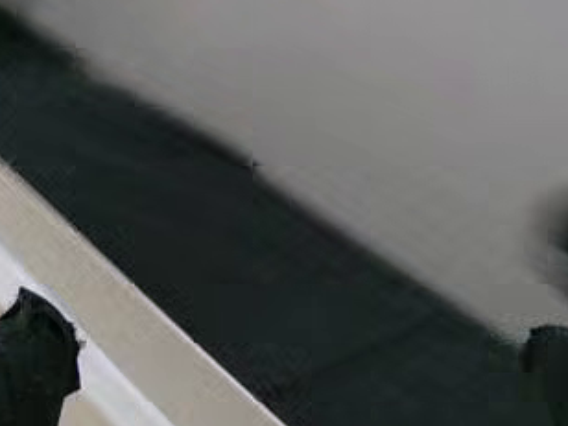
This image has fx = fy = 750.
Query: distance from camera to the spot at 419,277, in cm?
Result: 55.4 centimetres
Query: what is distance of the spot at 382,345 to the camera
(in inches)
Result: 17.2 inches
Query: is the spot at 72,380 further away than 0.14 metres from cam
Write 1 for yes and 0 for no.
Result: 0
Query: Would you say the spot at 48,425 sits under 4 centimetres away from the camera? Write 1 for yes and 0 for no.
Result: 0
